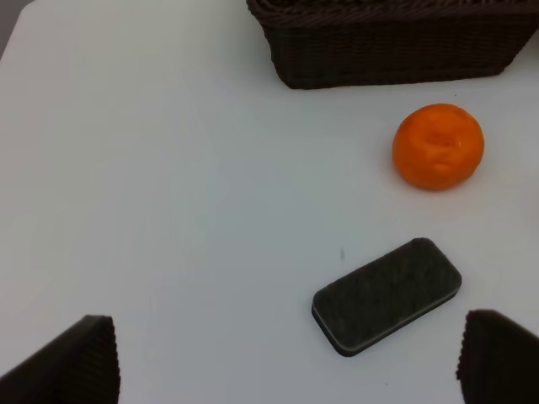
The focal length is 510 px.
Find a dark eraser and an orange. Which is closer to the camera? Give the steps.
Dark eraser: pixel (397, 288), depth ≈ 38.2 cm
Orange: pixel (439, 143), depth ≈ 42.2 cm
Comparison: 38.2 < 42.2
Answer: dark eraser
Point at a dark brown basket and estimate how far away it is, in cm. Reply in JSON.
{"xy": [326, 42], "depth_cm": 46.3}
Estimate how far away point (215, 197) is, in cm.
44.8
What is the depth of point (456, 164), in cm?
42.1
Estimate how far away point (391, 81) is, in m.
0.520
